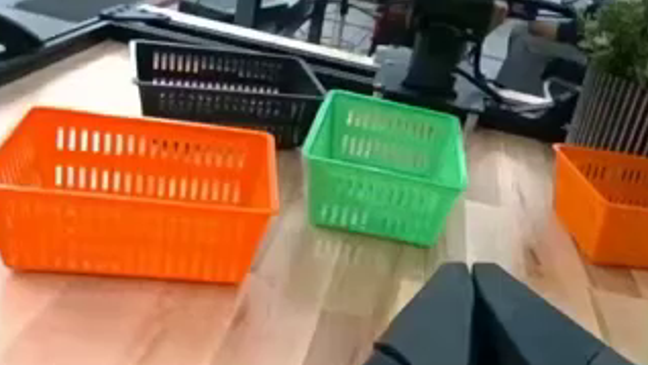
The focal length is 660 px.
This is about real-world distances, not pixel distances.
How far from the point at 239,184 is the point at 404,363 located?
1.335 ft

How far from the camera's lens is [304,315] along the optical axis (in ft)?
1.27

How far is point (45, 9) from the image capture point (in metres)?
3.63

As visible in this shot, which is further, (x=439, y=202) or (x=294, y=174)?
(x=294, y=174)

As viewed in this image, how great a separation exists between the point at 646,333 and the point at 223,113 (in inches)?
14.43

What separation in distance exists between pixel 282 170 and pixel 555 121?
1.164 ft

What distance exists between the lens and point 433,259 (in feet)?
1.52

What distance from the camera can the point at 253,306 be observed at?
38.6 centimetres

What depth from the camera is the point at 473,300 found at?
86 millimetres

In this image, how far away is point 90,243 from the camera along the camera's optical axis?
1.227 feet

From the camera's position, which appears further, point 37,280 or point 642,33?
point 642,33

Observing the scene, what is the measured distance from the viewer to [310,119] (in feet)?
1.89

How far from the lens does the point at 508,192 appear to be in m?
0.59

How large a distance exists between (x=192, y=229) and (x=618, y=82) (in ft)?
1.33

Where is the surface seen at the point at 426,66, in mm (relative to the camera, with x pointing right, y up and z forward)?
(117, 130, 732)

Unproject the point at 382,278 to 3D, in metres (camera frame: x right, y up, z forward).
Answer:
(0.039, -0.062, 0.431)

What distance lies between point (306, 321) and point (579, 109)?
1.265 ft

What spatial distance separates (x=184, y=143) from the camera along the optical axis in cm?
45.9

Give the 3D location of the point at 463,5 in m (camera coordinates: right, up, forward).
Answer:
(0.149, 0.188, 0.686)

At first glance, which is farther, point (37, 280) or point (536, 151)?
point (536, 151)

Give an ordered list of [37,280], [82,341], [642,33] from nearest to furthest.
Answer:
[82,341]
[37,280]
[642,33]

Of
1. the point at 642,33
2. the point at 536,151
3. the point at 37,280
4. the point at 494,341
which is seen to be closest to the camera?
the point at 494,341

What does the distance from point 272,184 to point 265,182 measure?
0.060 feet
